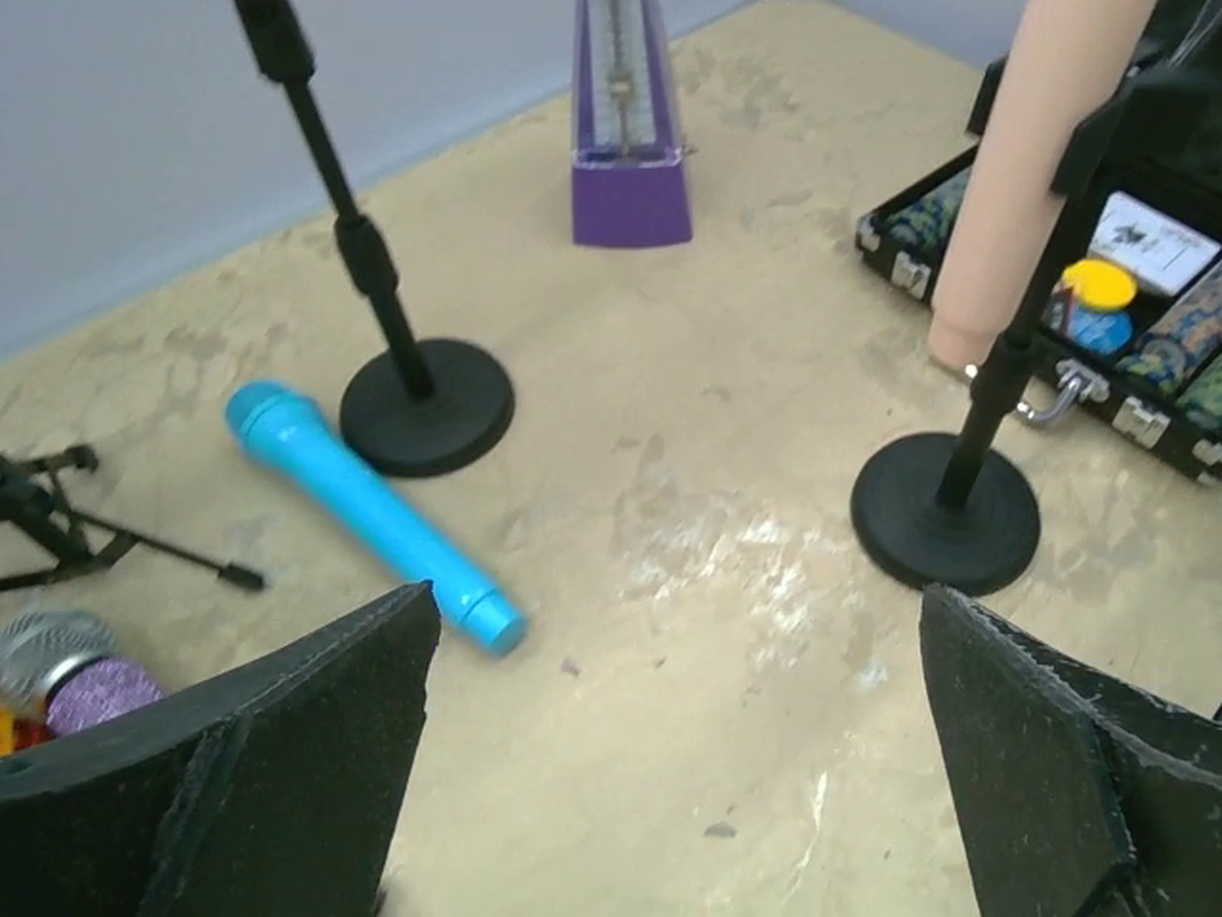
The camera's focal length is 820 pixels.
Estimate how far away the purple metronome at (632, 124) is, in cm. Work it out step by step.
Real size ≈ 7.4 cm
Edge pixels: (573, 124), (678, 124)
Size in pixels = 678 - 573 = 105 px
Depth = focal length × real size / size in pixels = 820 × 7.4 / 105 = 57.8 cm
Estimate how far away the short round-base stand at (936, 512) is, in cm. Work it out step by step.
Real size ≈ 10.6 cm
Edge pixels: (858, 480), (1033, 552)
Size in pixels = √((1033 - 858)² + (552 - 480)²) = 189 px
Depth = focal length × real size / size in pixels = 820 × 10.6 / 189 = 46.0 cm
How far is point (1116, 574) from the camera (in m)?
0.469
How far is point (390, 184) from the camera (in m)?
0.679
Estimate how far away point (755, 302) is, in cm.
59.7
